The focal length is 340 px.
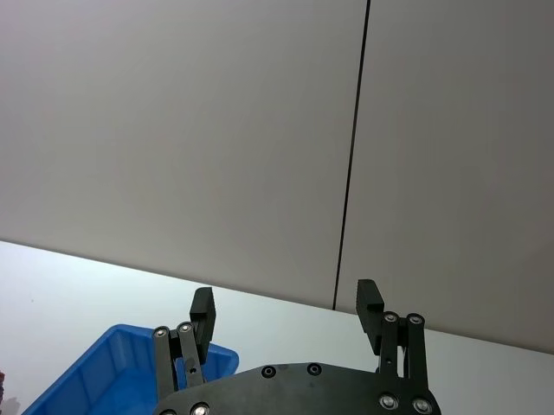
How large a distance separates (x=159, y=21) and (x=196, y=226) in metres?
0.328

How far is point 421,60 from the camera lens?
1.365ft

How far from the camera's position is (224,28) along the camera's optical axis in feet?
1.539

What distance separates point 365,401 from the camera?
10.1 centimetres

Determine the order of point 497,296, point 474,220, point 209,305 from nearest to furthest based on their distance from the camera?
point 209,305 → point 474,220 → point 497,296

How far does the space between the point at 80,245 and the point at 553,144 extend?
0.810 metres

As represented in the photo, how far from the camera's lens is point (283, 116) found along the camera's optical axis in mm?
491

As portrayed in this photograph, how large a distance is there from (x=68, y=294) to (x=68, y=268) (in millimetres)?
86

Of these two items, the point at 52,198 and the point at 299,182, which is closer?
the point at 299,182

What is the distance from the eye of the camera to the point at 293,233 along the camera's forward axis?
557mm

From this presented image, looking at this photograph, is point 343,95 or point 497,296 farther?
point 497,296

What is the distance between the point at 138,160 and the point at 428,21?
47.9 centimetres

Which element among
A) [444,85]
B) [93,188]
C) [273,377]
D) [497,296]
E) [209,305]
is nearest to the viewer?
[273,377]

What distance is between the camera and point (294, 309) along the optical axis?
1.907 ft

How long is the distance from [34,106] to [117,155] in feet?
0.586

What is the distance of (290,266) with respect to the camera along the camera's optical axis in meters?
0.583

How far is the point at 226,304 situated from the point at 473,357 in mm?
390

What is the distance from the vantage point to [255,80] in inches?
19.02

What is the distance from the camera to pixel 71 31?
533 mm

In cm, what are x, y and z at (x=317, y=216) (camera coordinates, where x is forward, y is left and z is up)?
(53.4, -6.5, -1.4)

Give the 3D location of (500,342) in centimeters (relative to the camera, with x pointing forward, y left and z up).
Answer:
(52.5, -35.0, -21.0)

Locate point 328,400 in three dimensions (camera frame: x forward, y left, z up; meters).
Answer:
(0.102, -0.016, -0.058)

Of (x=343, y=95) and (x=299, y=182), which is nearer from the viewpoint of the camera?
(x=343, y=95)
